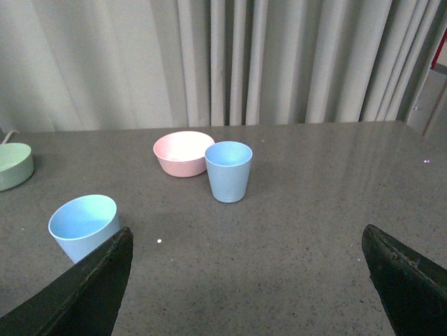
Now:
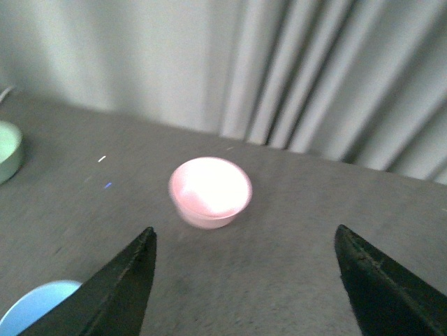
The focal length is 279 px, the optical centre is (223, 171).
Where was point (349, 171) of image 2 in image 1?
[296, 128]
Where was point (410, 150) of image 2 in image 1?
[337, 100]
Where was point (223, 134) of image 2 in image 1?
[191, 123]
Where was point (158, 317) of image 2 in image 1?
[163, 230]
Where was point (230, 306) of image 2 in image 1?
[217, 215]
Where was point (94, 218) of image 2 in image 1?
[100, 188]
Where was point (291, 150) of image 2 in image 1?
[248, 124]
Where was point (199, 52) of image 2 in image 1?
[157, 60]
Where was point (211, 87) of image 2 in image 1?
[172, 86]
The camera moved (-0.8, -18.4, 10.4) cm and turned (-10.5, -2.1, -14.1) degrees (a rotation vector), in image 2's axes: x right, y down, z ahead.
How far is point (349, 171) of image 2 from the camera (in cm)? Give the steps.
Same point in image 1: (296, 128)
Lens distortion: small
With the camera's turn undone = (296, 128) rotated by (10.5, 2.1, 14.1) degrees = (325, 95)
Parallax in y = 95 - 171 = -76 px
Pixels from centre = 95 - 171 = -76 px
Depth = (focal length * move down - pixels from centre * move ahead) / parallax = (279 * (-18.4) - (-76) * 10.4) / (-76) = (-5133.6 - (-790.4)) / (-76) = -4343.2 / (-76) = 57.1 cm
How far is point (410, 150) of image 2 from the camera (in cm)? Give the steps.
Same point in image 1: (337, 100)
Lens distortion: small
With the camera's turn undone = (337, 100) rotated by (10.5, 2.1, 14.1) degrees = (378, 76)
Parallax in y = 76 - 150 = -74 px
Pixels from centre = 76 - 171 = -95 px
Depth = (focal length * move down - pixels from centre * move ahead) / parallax = (279 * (-18.4) - (-95) * 10.4) / (-74) = (-5133.6 - (-988)) / (-74) = -4145.6 / (-74) = 56.0 cm
